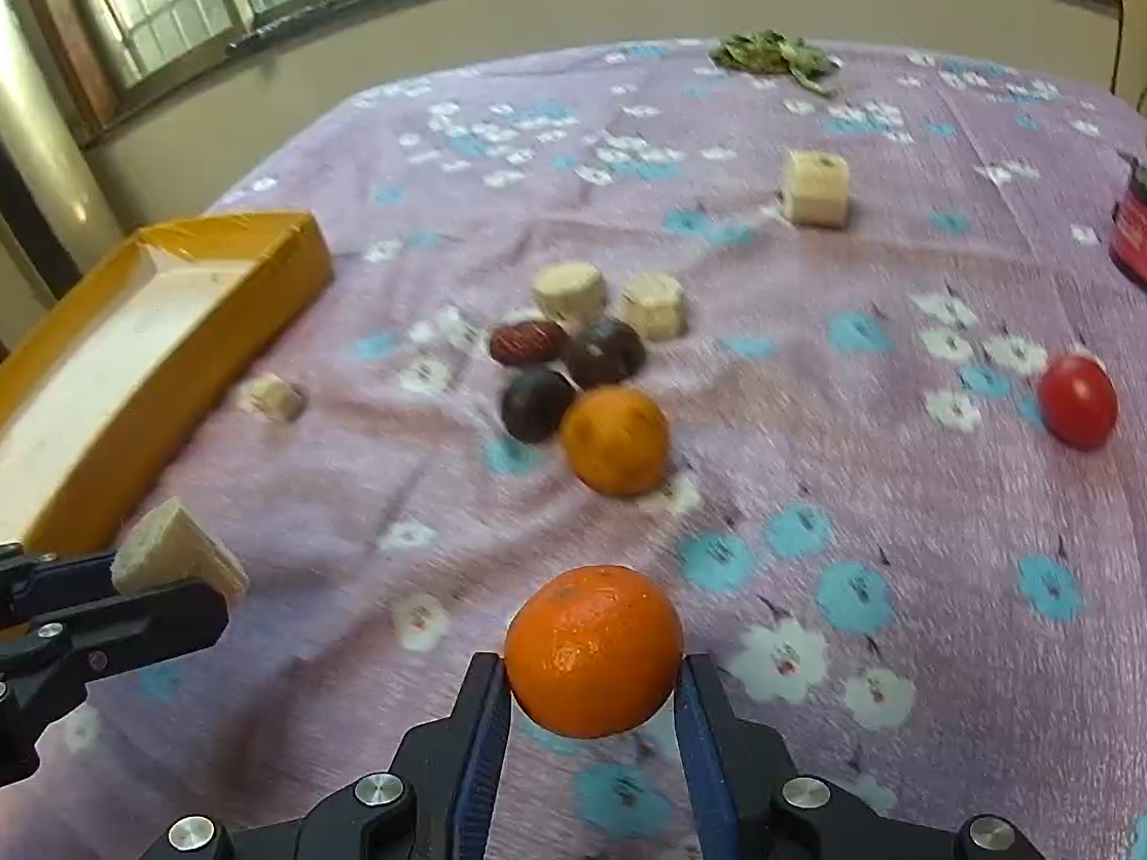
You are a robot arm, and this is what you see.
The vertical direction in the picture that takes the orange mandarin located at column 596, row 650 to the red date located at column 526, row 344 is up.
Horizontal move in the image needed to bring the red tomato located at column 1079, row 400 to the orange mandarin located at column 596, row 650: left.
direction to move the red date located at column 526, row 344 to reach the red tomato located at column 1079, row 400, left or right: right
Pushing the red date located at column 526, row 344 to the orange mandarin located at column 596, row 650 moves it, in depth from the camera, closer
